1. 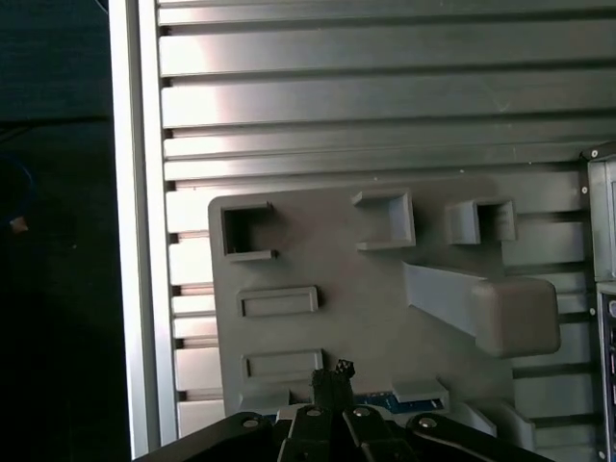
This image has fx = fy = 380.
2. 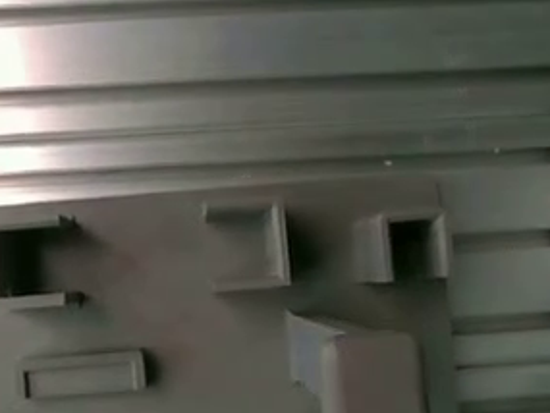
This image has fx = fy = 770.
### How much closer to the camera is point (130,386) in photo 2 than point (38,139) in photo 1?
779 millimeters

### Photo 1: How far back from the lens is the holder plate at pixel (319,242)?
about 282 millimeters

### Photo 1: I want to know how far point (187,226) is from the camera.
about 288 millimeters

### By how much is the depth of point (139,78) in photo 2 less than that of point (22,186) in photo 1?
747 millimeters

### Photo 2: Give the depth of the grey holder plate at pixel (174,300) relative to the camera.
about 349 millimeters

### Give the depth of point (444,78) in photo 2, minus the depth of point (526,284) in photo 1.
234 millimeters

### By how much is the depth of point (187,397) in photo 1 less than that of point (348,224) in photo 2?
73 millimeters

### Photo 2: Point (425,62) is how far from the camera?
about 379 millimeters

